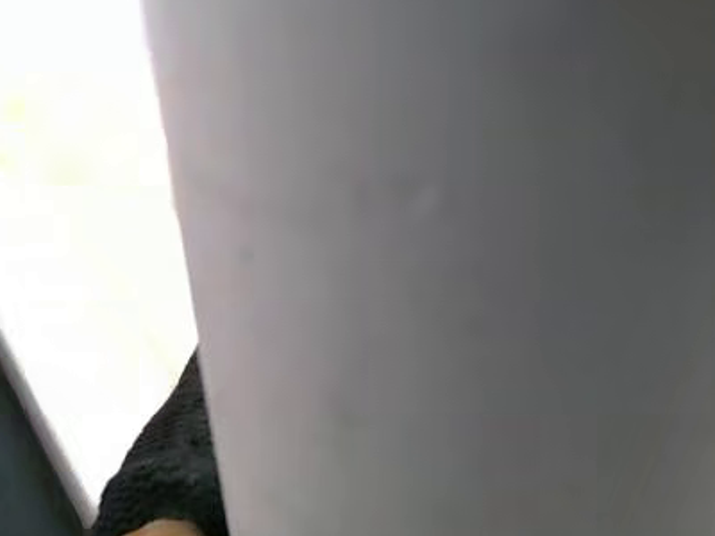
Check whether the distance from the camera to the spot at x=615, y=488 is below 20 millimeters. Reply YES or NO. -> NO
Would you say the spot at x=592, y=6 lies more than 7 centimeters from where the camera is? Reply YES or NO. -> NO
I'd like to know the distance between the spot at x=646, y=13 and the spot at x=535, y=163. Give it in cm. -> ~1.0 centimeters
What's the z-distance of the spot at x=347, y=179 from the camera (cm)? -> 4.5 centimeters.
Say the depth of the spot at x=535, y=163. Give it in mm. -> 42 millimeters or so.
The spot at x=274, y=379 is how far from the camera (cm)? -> About 5.5 centimeters.
